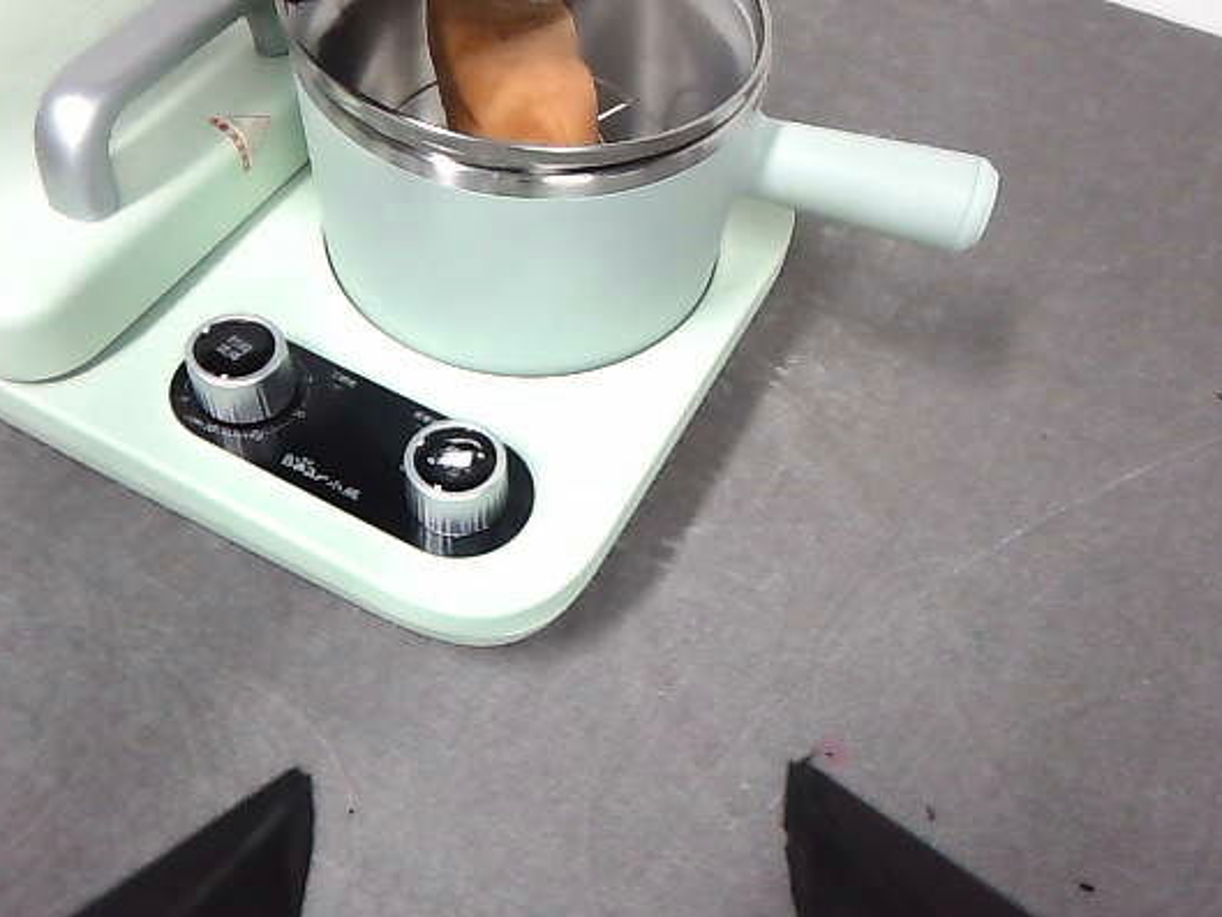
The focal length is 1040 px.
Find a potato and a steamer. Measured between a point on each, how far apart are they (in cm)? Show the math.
Potato: at (509, 72), depth: about 33.4 cm
Steamer: at (530, 243), depth: about 32.0 cm
Difference in the image plane: about 5.9 cm
Depth difference = 33.4 - 32.0 = 1.4 cm
Straight-line distance = sqrt(difference in the image plane^2 + depth difference^2) = sqrt(5.9^2 + 1.4^2) = 6.1 cm
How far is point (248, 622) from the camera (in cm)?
37.5
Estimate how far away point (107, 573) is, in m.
0.38
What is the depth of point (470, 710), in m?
0.36
